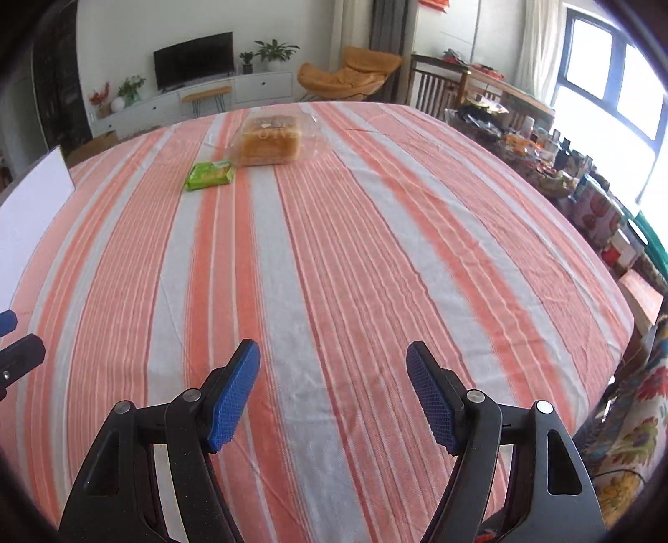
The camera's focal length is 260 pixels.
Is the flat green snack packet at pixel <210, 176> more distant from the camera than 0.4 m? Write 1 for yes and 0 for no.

0

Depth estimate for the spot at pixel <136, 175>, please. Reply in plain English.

0.280 m.

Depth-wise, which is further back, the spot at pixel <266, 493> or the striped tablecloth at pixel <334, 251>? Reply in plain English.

I'd go with the striped tablecloth at pixel <334, 251>.

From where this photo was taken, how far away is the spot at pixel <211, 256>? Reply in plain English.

About 0.183 m.

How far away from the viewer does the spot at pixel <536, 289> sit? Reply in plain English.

Depth: 0.175 m.

